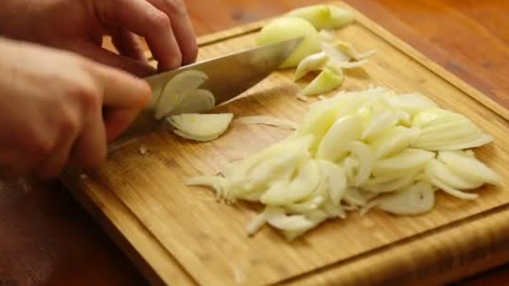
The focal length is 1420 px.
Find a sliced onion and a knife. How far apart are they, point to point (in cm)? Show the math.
Sliced onion: at (324, 16), depth ≈ 129.8 cm
Knife: at (218, 78), depth ≈ 116.7 cm
Offset across the image ≈ 11.1 cm
Depth offset = 129.8 − 116.7 = 13.1 cm
Distance = √(offset across the image² + depth offset²) = √(11.1² + 13.1²) = 17.2 cm
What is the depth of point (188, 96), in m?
1.157
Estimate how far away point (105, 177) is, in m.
1.095
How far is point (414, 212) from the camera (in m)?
1.048
